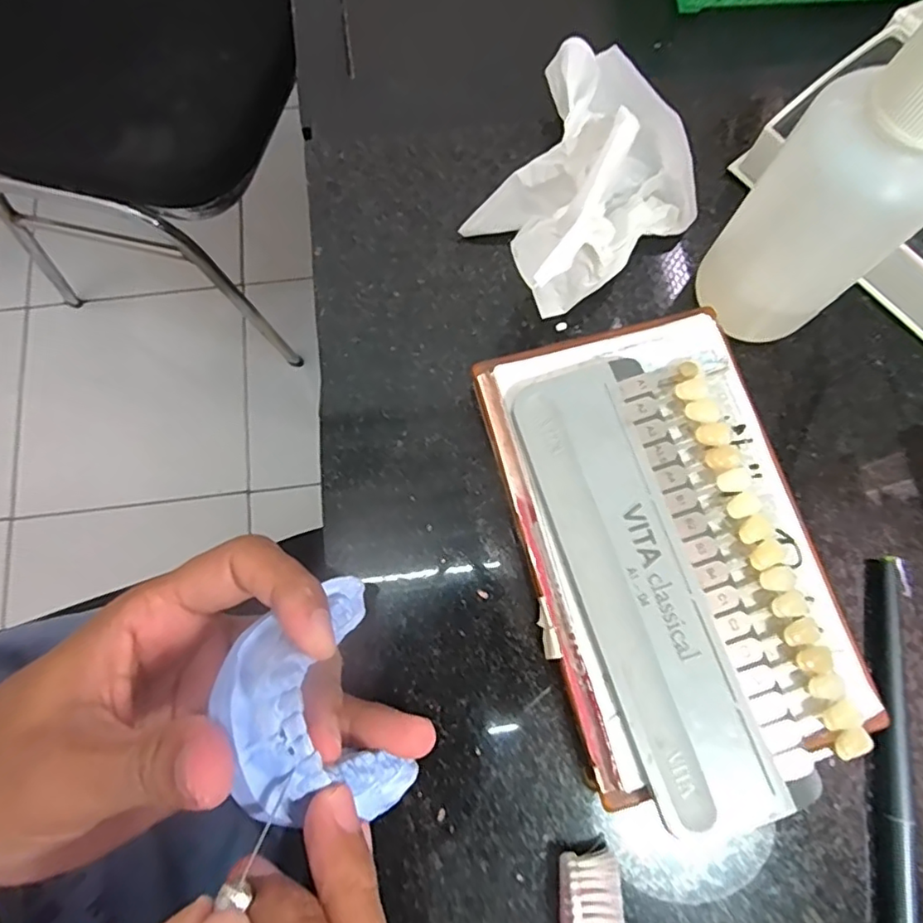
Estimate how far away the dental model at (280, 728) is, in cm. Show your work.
Endpoints: (322, 582), (390, 810)
Real size ≈ 6.8 cm
Apparent size = √((390 - 322)² + (810 - 582)²) = 238 px
Focal length ≈ 580 px
Distance = focal length · real size / apparent size = 580 · 6.8 / 238 = 16.6 cm
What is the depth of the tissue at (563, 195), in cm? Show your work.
Endpoints: (462, 236), (634, 65)
Real size ≈ 9.8 cm
Apparent size = √((634 - 462)² + (236 - 65)²) = 243 px
Distance = focal length · real size / apparent size = 580 · 9.8 / 243 = 23.4 cm
